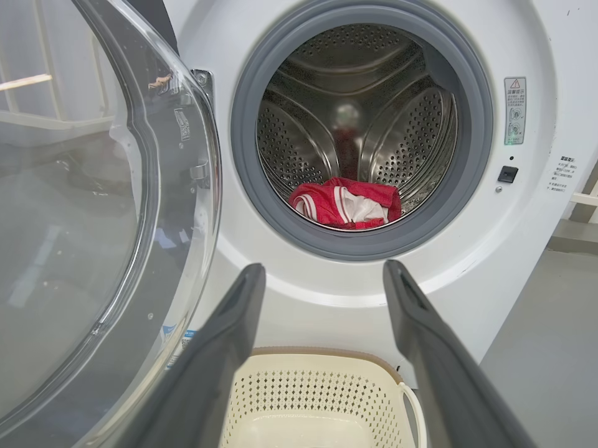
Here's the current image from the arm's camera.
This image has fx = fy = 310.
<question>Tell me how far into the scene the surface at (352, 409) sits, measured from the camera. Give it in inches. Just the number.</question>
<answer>19.9</answer>
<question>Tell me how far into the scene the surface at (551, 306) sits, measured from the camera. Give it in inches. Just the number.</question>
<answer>31.6</answer>
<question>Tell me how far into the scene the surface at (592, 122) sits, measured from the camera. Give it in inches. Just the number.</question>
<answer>12.0</answer>
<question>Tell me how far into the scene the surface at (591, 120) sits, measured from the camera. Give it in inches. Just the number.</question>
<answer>12.0</answer>
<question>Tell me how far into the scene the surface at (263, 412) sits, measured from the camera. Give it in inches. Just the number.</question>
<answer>19.9</answer>
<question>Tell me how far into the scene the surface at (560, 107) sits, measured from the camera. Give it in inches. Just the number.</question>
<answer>11.9</answer>
